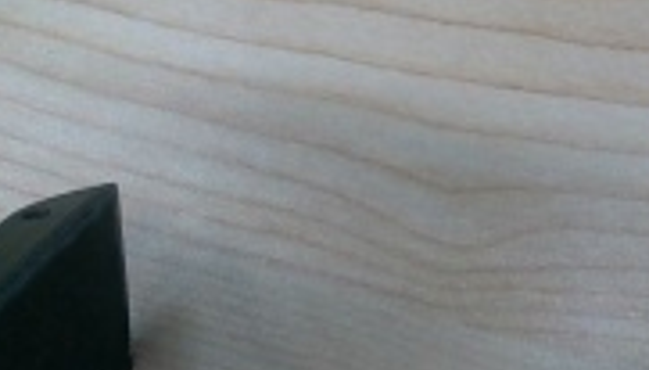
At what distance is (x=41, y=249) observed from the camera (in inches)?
2.92

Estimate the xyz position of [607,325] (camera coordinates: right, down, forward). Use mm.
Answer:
(38, 19, 102)

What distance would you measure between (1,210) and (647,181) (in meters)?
0.094

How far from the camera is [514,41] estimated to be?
12.4 centimetres

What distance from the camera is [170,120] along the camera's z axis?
0.394 feet

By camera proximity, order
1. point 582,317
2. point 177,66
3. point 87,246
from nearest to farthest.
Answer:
point 87,246 < point 582,317 < point 177,66

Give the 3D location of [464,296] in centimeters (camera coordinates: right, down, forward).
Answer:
(1.9, 1.5, 10.5)

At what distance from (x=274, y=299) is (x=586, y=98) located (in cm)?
5.7

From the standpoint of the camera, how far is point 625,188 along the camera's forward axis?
0.111m

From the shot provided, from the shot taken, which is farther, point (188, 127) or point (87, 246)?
point (188, 127)

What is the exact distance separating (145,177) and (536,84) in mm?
61

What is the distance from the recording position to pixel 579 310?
0.103 meters

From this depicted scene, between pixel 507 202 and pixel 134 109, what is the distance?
5.8cm

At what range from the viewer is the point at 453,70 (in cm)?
12.2

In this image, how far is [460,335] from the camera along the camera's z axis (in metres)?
0.102

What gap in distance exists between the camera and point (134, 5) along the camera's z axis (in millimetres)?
131

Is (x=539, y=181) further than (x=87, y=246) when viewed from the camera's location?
Yes

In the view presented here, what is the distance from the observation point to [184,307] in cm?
10.6

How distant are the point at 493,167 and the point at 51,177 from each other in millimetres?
65

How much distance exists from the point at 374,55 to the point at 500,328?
0.156 ft

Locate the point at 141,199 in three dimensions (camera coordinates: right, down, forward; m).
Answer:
(-0.026, 0.002, 0.114)

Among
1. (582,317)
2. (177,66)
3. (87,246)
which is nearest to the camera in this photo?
(87,246)
